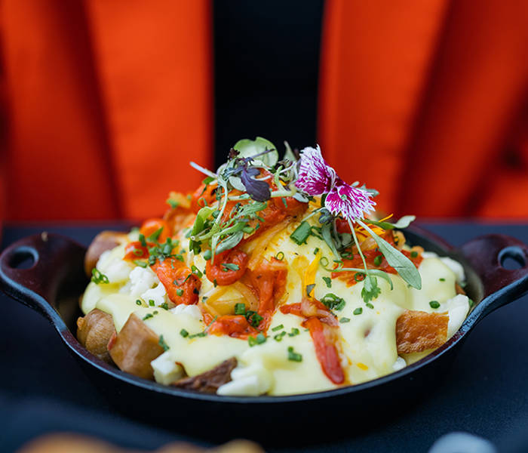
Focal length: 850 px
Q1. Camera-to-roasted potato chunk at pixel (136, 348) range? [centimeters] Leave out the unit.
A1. 30.3

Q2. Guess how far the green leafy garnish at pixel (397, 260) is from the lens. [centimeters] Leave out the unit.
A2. 32.9

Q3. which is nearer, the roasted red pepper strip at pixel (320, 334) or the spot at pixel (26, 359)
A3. roasted red pepper strip at pixel (320, 334)

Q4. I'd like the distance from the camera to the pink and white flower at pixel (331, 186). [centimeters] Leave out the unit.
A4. 33.6

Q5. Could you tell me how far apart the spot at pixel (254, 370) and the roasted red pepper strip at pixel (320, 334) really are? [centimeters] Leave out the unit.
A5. 2.9

